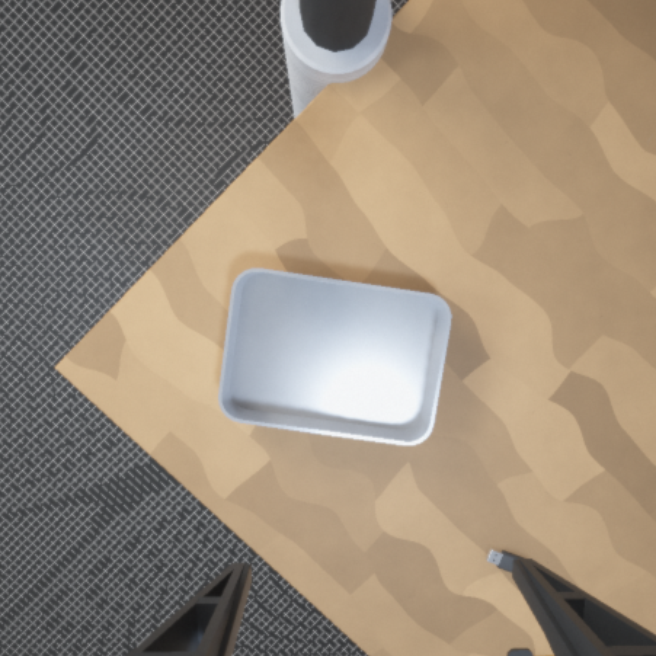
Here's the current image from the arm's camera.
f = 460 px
Is the tray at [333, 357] located at the right of the gripper, in this picture? Reply YES or NO. Answer: NO.
Which way is the plug, left or right of the gripper jaws? Tell me briefly. Answer: Measured against the claw, the plug lies right.
Where does the surface at [556, 348] sit laterally compared with the fingertips? Answer in a sentence. Answer: The left-right offset of the surface at [556, 348] with respect to the end effector is 192 mm to the right.
If the end effector should aim straight at the surface at [602, 229], what in-plane move is needed? Answer in a sentence. Answer: Relative to where the gripper currently aims, the surface at [602, 229] lies 229 mm to the right and 105 mm up.
Is the surface at [602, 229] beyond where the jaws end up after a 200 mm advance along their pointing direction? Reply YES or NO. Answer: YES.
